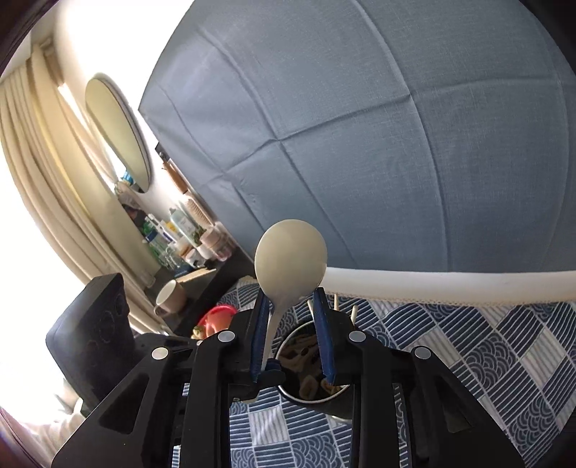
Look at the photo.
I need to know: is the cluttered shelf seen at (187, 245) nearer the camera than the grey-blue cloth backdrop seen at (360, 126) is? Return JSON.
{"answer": false}

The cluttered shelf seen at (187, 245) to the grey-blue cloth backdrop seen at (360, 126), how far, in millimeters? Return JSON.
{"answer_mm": 784}

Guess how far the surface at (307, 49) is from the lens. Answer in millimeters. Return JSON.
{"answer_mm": 192}

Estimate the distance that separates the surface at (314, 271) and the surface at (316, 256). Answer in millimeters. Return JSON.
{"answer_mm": 8}

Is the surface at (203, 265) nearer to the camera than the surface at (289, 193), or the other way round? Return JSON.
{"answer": "surface at (289, 193)"}

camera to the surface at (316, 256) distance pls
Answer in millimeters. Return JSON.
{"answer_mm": 107}

